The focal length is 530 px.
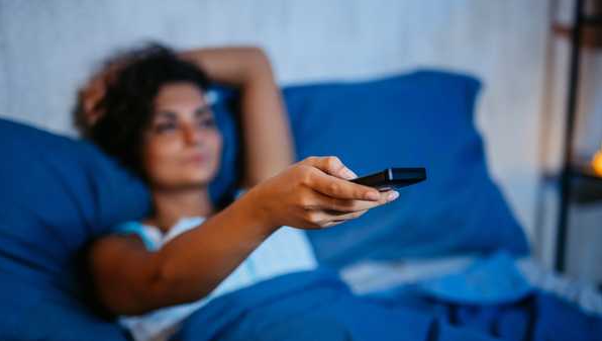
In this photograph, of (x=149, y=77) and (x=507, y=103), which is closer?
(x=149, y=77)

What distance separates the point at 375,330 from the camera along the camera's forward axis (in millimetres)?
795

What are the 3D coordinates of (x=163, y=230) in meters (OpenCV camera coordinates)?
(-0.29, 0.12, 1.09)

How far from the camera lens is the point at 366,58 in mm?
1538

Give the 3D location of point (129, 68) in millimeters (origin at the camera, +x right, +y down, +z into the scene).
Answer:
(-366, -218, 1124)

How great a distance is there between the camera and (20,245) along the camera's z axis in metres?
0.85

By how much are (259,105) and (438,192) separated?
49cm

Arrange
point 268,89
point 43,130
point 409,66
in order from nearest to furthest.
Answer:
point 43,130 → point 268,89 → point 409,66

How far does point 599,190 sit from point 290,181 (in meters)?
1.73

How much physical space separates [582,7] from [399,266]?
1119 mm

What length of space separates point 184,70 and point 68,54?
254mm

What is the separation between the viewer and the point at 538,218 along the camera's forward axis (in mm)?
1934

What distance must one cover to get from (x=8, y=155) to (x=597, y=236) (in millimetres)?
1853

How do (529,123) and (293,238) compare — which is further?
(529,123)

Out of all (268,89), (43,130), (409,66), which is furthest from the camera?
(409,66)

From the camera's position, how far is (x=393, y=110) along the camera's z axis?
132 centimetres

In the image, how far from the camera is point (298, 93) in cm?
134

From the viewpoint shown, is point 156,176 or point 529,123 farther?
point 529,123

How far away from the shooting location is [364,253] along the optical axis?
126 cm

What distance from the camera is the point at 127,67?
1.14m

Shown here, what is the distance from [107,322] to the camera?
880mm

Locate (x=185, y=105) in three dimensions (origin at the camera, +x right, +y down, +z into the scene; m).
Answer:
(-0.23, -0.13, 1.07)

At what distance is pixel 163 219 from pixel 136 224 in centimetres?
8
